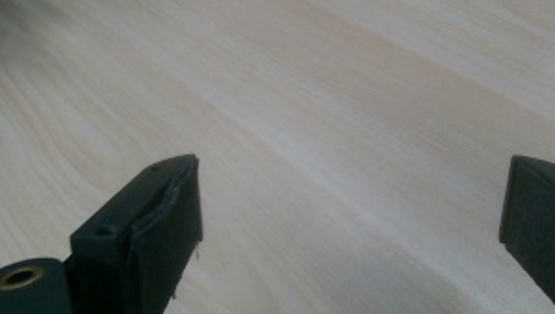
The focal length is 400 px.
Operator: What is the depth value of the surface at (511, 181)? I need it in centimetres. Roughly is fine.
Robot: The surface at (511, 181) has a depth from the camera of 9 centimetres.
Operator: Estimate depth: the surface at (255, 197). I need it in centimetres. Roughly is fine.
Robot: From where the picture was taken, the surface at (255, 197) is about 16 centimetres away.
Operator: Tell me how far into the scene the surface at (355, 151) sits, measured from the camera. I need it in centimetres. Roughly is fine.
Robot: From the viewpoint of this photo, the surface at (355, 151) is 16 centimetres away.
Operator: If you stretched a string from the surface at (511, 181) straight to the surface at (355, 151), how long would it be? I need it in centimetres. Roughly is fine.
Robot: The distance separating the surface at (511, 181) and the surface at (355, 151) is roughly 8 centimetres.
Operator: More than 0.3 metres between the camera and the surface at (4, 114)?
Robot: no
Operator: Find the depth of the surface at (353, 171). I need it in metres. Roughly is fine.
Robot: In this image, the depth of the surface at (353, 171) is roughly 0.16 metres.
